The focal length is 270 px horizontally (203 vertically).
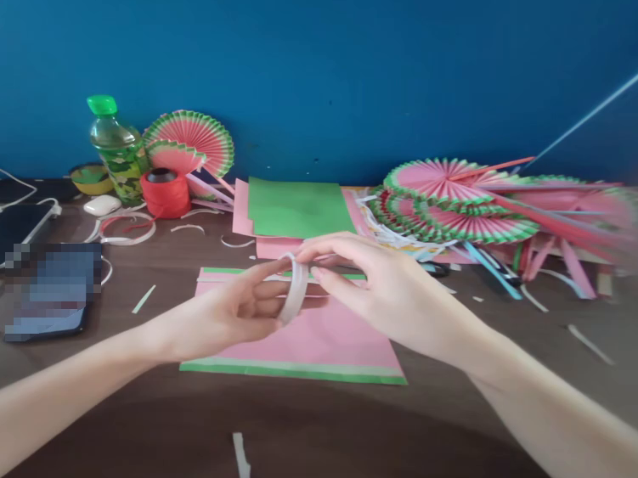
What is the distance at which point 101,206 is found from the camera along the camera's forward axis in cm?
34.4

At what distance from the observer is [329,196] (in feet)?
1.617

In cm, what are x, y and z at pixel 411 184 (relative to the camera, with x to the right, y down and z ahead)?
(12.4, -10.8, 45.0)

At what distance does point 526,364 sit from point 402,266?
0.087 meters

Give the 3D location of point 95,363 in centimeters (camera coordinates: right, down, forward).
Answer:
(-13.7, 10.6, 14.4)

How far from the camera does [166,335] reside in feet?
0.516

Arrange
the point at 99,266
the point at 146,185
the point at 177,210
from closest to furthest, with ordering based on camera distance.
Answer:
1. the point at 99,266
2. the point at 146,185
3. the point at 177,210

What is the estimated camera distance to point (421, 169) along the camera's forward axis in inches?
18.86

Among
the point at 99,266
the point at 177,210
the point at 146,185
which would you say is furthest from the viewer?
the point at 177,210

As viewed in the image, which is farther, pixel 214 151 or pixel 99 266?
pixel 214 151

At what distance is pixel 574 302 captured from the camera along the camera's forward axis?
44.8 cm

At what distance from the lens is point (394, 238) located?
454 millimetres

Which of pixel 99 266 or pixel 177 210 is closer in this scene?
pixel 99 266

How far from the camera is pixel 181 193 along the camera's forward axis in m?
0.355

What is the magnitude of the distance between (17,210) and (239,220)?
0.340m

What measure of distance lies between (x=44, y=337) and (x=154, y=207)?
24.3 centimetres

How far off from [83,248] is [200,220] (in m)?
0.172

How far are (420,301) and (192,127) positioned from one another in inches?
14.63

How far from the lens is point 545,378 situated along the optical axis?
0.199 meters

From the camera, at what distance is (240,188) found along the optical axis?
412mm

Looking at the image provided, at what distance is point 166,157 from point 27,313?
0.309 m

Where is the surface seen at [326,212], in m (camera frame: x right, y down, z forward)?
(0.009, -0.060, 0.465)
